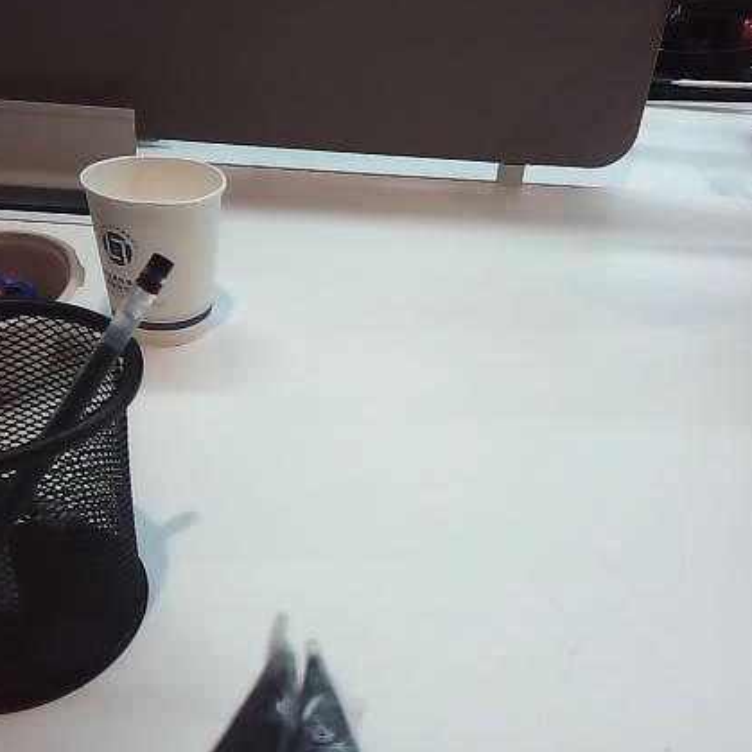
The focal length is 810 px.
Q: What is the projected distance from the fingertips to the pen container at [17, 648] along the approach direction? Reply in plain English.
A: About 0.098 m.
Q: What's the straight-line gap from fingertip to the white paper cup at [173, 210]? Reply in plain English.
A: approx 0.330 m
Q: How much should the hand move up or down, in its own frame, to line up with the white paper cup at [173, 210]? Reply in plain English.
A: It's 0.067 m down.
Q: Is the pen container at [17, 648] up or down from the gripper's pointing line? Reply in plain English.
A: Shift down.
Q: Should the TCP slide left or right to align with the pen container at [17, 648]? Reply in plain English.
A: Pretty sure it's left.
